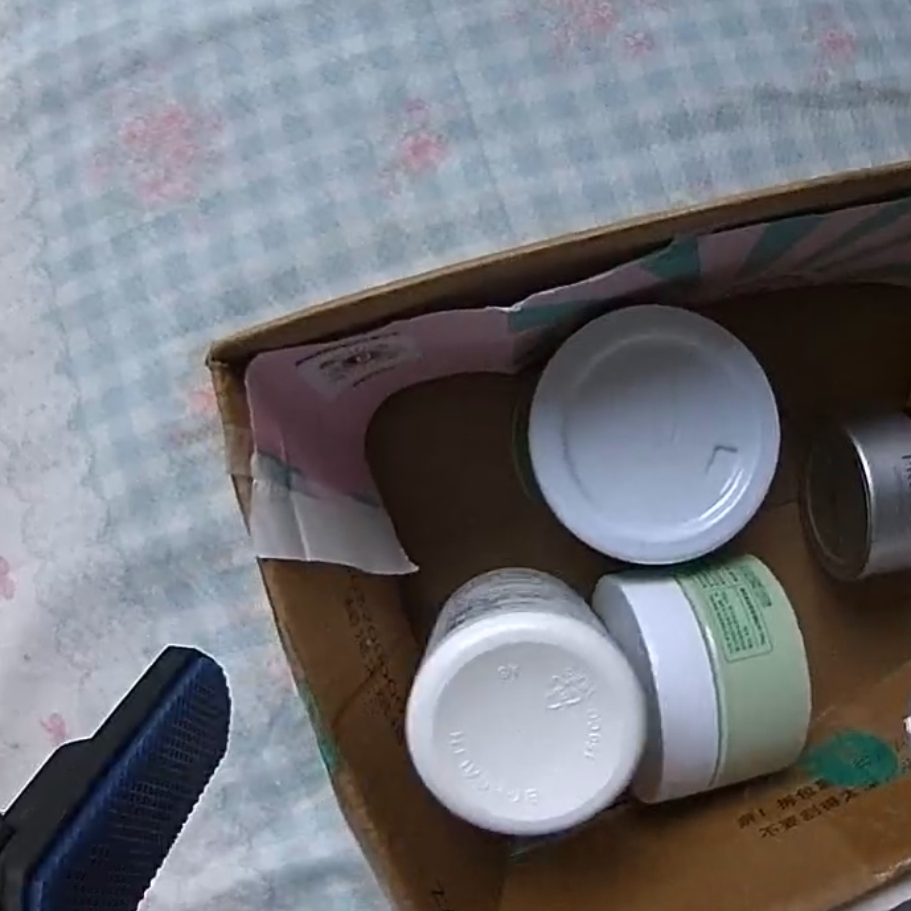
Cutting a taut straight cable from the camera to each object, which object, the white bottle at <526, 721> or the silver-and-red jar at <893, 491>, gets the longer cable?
The silver-and-red jar
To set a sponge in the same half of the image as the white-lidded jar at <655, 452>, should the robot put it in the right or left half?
Right
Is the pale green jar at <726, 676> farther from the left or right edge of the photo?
Left
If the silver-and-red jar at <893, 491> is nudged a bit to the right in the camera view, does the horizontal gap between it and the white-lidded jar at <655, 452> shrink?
No
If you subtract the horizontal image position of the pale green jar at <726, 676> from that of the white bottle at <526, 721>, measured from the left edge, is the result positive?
No
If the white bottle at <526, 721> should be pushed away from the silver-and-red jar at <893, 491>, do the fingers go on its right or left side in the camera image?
Right
